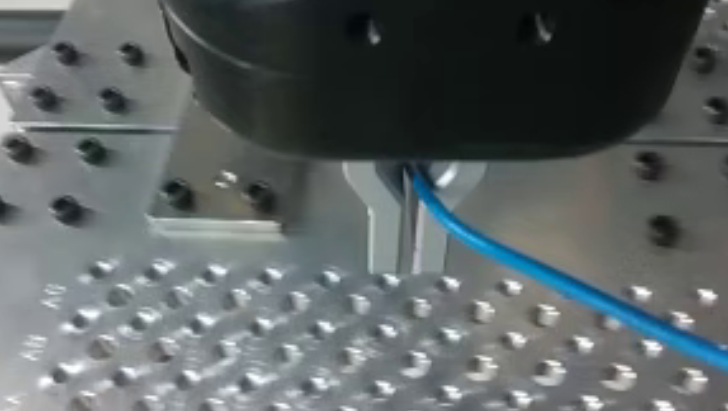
### camera to the perforated table at (249, 394) distance pls
[centimeters] A rough figure will do.
Roughly 23 cm.

### Find the depth of pixel (49, 379). [centimeters] A rough figure will do.
That's 24 cm.

### Measure the straight-line distance from pixel (49, 379) to the perforated table at (249, 394). [centimeters] A rough figure will do.
6 cm

### is pixel (572, 201) nearer to camera compared to pixel (153, 394)
Yes or no?
no

### If I drew a straight line from pixel (153, 394) to pixel (97, 386), how long would it be, in centimeters? A rough figure will do.
roughly 2 cm

